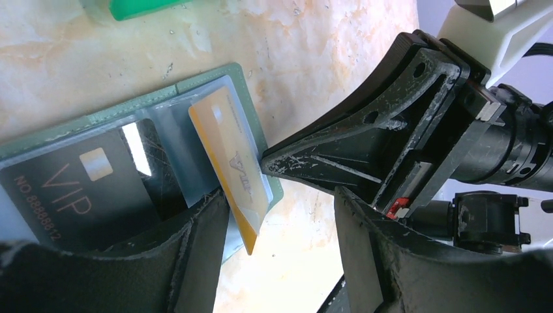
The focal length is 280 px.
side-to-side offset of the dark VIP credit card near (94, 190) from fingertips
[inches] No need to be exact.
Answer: 3 in to the left
